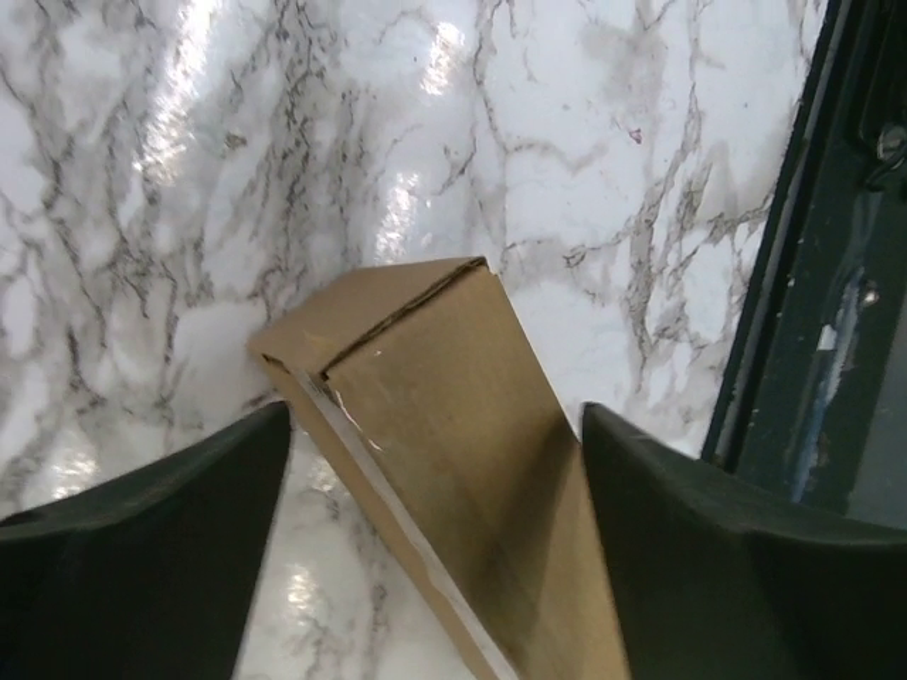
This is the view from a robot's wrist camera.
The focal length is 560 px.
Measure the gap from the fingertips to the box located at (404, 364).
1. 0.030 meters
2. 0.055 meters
1. 0.030 meters

